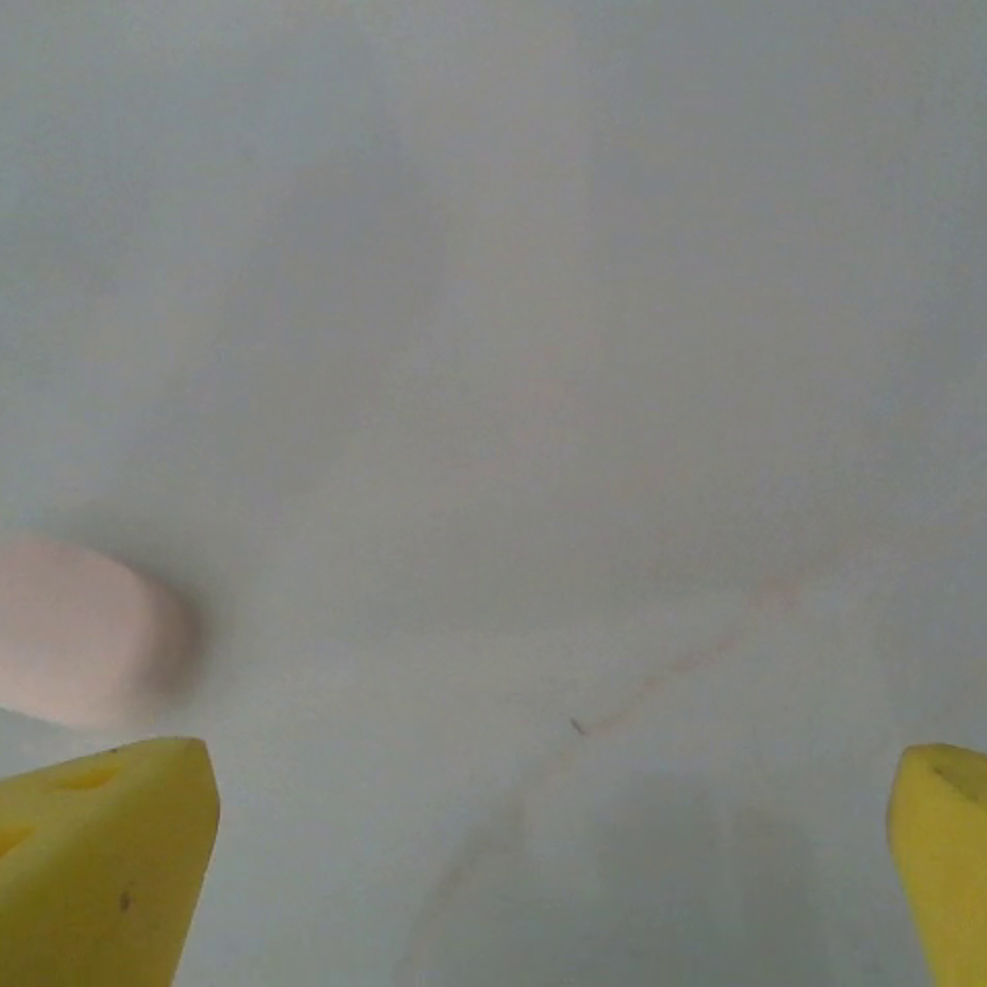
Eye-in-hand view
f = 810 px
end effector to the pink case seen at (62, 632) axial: 8.5cm
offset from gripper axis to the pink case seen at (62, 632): left 11.6cm / down 4.3cm
